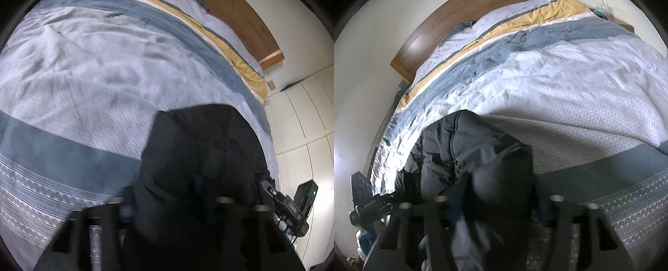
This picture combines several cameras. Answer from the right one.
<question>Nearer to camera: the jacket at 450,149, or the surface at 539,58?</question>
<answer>The jacket at 450,149</answer>
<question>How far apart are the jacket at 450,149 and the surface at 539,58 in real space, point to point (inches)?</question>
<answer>10.1 inches</answer>
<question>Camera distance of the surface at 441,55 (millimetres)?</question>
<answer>744 millimetres</answer>
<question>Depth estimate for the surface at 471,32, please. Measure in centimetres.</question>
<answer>62.7 centimetres</answer>
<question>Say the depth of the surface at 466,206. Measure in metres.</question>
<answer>0.092 metres</answer>
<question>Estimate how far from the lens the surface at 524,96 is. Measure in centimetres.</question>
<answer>20.1 centimetres</answer>
